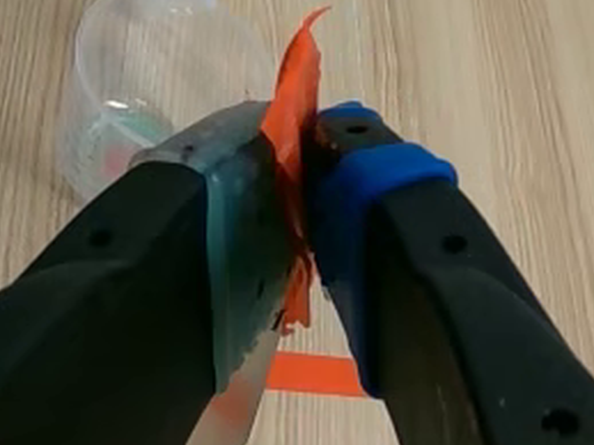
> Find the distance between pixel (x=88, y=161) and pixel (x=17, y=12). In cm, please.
I'd say 9.6cm.
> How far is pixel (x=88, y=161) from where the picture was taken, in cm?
I'd estimate 46.7cm.
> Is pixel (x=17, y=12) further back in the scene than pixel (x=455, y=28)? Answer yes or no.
No
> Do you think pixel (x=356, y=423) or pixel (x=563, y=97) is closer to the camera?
Pixel (x=356, y=423), by the look of it.
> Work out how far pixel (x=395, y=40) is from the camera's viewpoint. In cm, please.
Pixel (x=395, y=40) sits about 60.8cm away.
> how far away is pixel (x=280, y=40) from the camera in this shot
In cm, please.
Around 56.2cm.
